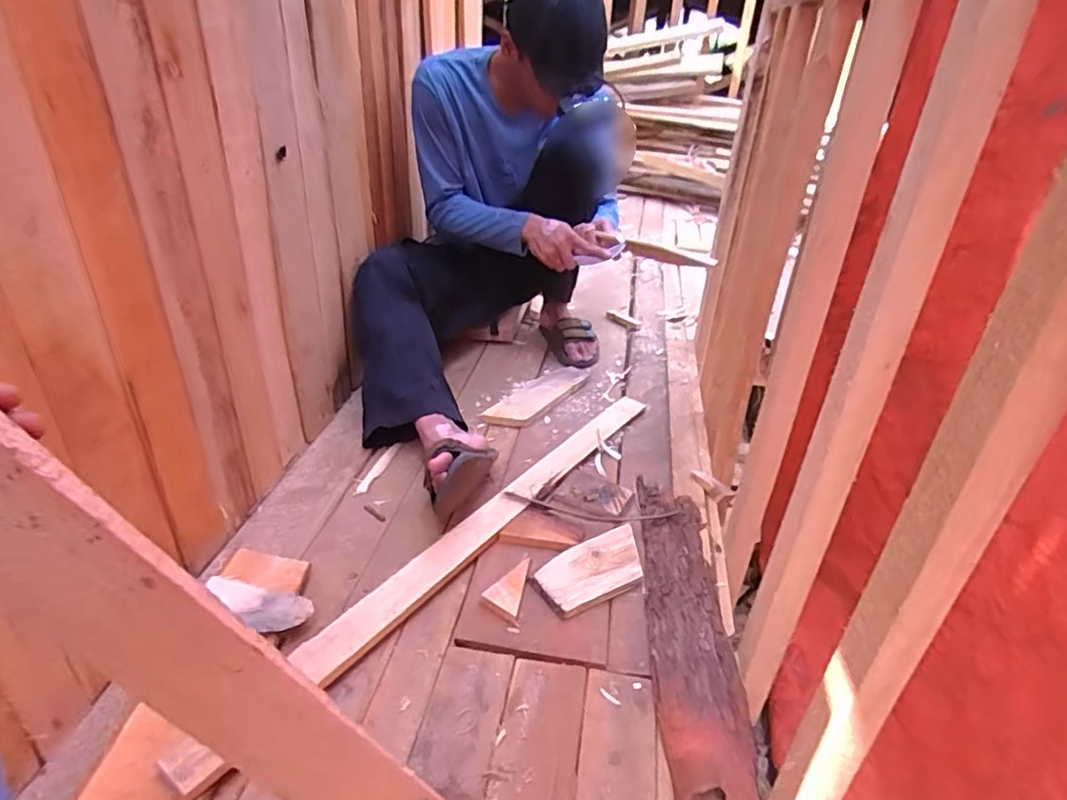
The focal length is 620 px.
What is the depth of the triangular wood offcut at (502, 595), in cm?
85.6
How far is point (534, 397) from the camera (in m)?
1.294
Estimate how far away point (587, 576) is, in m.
0.878
